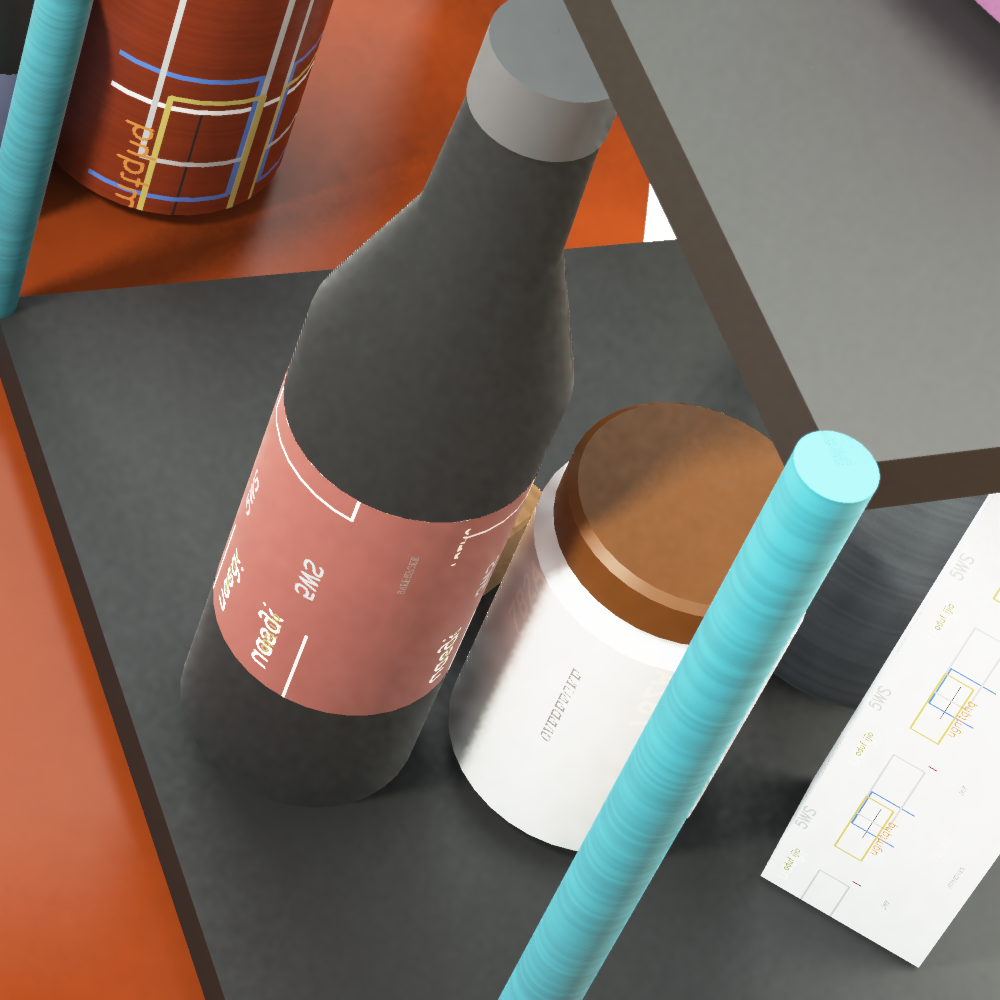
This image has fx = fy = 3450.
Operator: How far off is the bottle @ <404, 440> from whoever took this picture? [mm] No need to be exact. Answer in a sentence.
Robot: I'd estimate 727 mm.
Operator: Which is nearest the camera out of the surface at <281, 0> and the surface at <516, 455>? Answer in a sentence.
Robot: The surface at <516, 455> is nearer.
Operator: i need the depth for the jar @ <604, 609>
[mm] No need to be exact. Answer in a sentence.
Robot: It's 781 mm away.
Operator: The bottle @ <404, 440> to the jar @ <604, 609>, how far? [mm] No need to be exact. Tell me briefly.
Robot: Close to 79 mm.
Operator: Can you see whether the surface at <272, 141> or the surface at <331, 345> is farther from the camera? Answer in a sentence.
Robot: The surface at <272, 141> is the farther one.
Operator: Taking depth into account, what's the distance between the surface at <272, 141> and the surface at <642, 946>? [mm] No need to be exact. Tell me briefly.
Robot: approx 255 mm
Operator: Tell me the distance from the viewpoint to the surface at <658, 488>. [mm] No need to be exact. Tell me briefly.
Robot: 787 mm, roughly.
